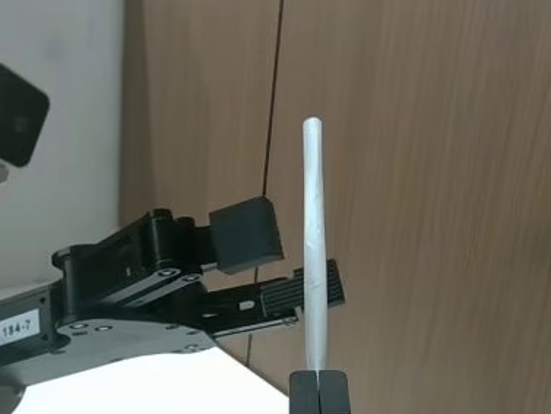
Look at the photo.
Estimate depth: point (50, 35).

82.3 centimetres

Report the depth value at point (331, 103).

56.0 centimetres

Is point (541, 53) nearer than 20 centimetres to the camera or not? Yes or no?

No

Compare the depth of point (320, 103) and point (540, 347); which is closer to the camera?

Point (540, 347)

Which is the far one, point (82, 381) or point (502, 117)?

Point (82, 381)

